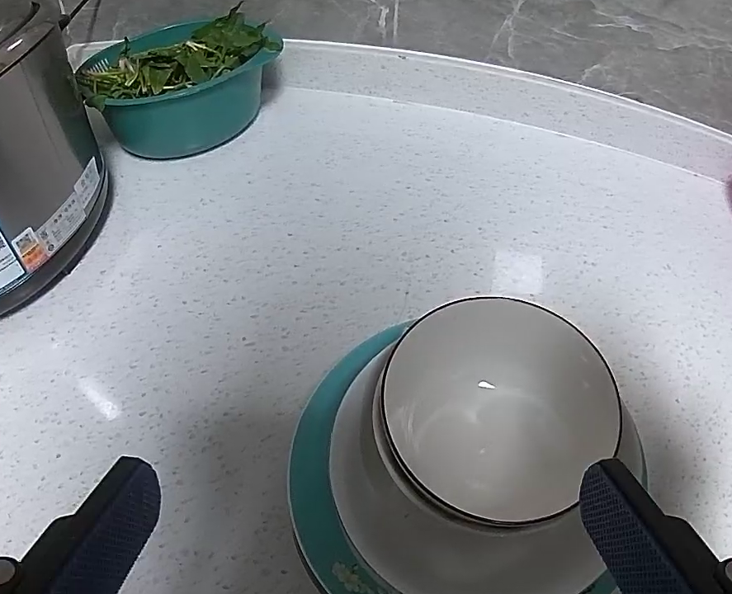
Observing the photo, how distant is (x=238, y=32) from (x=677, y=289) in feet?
1.554

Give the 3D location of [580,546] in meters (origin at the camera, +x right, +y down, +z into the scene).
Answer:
(0.095, 0.109, 0.192)

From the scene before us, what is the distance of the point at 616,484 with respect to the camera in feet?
0.289

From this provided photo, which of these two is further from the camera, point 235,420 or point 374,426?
point 235,420

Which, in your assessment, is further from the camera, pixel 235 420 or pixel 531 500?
pixel 235 420

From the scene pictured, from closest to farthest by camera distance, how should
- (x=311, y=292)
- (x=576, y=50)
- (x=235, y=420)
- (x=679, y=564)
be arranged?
(x=679, y=564)
(x=235, y=420)
(x=311, y=292)
(x=576, y=50)

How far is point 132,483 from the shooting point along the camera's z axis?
0.090 metres

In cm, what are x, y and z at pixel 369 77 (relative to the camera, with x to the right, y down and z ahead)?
(0.3, -23.8, 51.9)

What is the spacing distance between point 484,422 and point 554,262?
18.9 cm

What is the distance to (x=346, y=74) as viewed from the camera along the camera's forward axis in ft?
1.713

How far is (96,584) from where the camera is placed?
71 millimetres

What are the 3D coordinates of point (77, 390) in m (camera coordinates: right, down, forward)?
(-0.200, 0.063, 0.310)

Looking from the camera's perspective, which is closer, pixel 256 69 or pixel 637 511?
pixel 637 511

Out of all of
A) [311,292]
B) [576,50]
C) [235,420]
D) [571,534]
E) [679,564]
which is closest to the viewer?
[679,564]

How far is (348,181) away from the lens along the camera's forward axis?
443mm

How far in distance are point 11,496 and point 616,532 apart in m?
0.344

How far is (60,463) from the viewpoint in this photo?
27.7 cm

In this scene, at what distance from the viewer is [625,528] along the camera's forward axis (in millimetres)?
80

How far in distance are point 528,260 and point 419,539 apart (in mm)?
262

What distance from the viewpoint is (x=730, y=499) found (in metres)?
0.267

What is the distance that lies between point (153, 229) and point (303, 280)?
145 millimetres

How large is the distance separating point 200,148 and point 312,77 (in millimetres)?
160

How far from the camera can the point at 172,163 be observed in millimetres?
461
